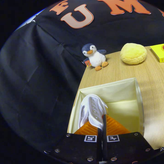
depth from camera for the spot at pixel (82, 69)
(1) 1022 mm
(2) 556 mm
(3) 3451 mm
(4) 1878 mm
1
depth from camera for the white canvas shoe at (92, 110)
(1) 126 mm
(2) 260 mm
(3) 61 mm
1
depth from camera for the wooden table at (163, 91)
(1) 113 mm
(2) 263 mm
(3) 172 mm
3
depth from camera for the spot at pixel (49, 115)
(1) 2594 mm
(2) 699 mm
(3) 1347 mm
2
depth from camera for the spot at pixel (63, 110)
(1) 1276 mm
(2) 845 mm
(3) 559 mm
2
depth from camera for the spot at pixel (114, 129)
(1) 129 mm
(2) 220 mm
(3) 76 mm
3
